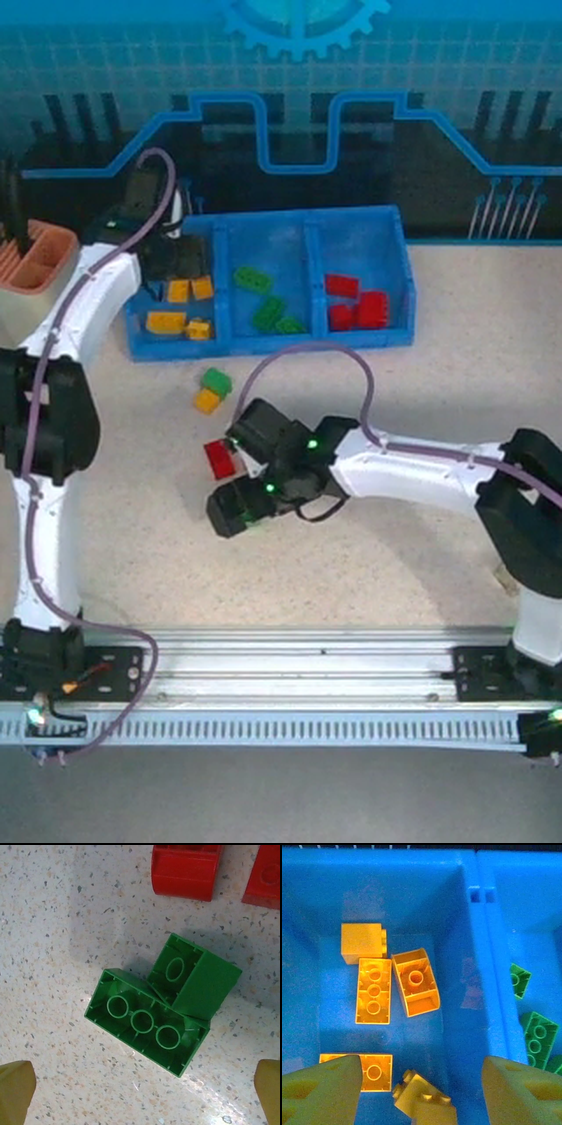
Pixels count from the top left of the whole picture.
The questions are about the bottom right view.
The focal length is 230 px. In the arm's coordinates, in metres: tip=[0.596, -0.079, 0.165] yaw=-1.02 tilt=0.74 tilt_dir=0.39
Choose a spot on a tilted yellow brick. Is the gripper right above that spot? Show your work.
Tilted yellow brick: at (423, 1101)
Spot straight below the gripper: (400, 1054)
Gap right in the picture ~ 0.016 m
Gap up in the picture ~ -0.035 m
Picture right, in the arm's axes = (cos(yaw), sin(yaw)) = (cos(-1.02), sin(-1.02)) = (0.523, -0.852)
Picture up, in the arm's axes = (-sin(yaw), cos(yaw)) = (0.852, 0.523)
Move = gap right * picture right + gap up * picture up = 0.016 * (0.523, -0.852) + (-0.035) * (0.852, 0.523) = (-0.021, -0.032) m
Target = tip + move = (0.596, -0.079) + (-0.021, -0.032) = (0.575, -0.111) m
Length of the move = sqrt((-0.021)**2 + (-0.032)**2) = 0.038 m
Lined up (within 0.02 m)? 0.038 >= 0.02, so no
